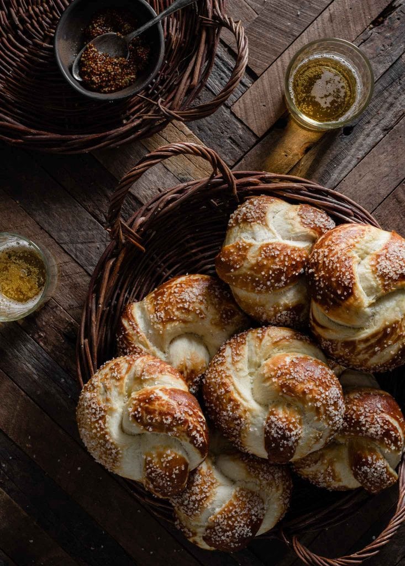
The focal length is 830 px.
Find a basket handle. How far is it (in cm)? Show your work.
Location: (143, 167)
Edges: (106, 216), (212, 149)
Size in pixels = √((212 - 106)² + (216 - 149)²) = 125 px
Actual size ≈ 10.0 cm
Distance = focal length × actual size / size in pixels = 830 × 10.0 / 125 = 66.4 cm
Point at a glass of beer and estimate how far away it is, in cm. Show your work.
Location: (329, 84)
Edges: (300, 124), (353, 45)
Size in pixels = √((353 - 300)² + (124 - 45)²) = 95 px
Actual size ≈ 8.8 cm
Distance = focal length × actual size / size in pixels = 830 × 8.8 / 95 = 76.9 cm
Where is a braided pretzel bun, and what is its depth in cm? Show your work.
Location: (142, 423)
Edges: (100, 368), (187, 480)
Size in pixels = √((187 - 100)² + (480 - 368)²) = 142 px
Actual size ≈ 11.2 cm
Distance = focal length × actual size / size in pixels = 830 × 11.2 / 142 = 65.5 cm
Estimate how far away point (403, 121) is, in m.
0.787
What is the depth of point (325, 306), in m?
0.653
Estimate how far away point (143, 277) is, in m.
0.740
